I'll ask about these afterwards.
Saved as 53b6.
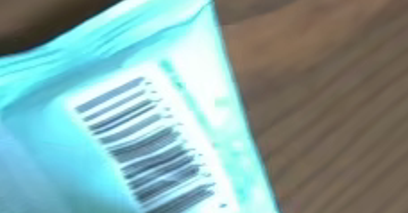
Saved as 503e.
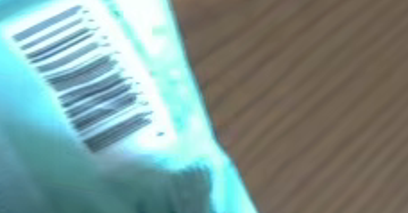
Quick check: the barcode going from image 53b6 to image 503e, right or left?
left
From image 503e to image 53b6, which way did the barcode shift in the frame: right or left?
right
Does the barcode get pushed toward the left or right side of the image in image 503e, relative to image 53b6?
left
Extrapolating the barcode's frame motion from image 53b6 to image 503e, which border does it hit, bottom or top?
top
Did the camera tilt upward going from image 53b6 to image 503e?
no
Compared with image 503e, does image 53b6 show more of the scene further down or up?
up
